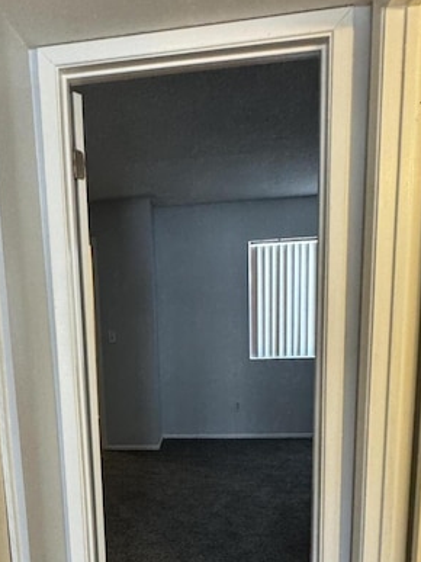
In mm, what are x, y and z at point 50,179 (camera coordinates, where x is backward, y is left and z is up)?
(-1670, 503, 297)

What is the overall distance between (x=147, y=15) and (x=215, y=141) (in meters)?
1.88

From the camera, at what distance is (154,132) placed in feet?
10.6

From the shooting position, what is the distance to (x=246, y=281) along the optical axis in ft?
17.7

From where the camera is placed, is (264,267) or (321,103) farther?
(264,267)

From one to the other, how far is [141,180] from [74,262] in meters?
2.72

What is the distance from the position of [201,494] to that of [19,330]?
8.57ft

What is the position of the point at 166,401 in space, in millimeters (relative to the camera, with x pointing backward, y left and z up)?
(-5320, 469, -1275)

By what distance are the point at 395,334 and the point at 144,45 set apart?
108 cm

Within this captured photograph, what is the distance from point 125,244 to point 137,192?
0.51m

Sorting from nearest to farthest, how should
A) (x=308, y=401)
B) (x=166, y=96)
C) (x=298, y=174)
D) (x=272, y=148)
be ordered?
(x=166, y=96) < (x=272, y=148) < (x=298, y=174) < (x=308, y=401)

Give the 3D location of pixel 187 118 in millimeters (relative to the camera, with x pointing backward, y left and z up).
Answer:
(-3018, 147, 802)

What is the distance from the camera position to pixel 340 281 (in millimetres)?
1612

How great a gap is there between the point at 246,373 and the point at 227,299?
0.77 m

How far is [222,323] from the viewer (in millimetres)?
5380

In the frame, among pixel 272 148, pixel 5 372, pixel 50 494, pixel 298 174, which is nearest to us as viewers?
pixel 5 372

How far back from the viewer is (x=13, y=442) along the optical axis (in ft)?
4.12

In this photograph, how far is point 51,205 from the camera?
5.46ft

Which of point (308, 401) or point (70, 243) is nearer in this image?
point (70, 243)

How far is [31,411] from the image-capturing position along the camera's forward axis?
1.40 metres

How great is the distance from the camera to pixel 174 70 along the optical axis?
1.73m

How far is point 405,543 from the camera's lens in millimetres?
1481

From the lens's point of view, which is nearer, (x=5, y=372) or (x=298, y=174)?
(x=5, y=372)
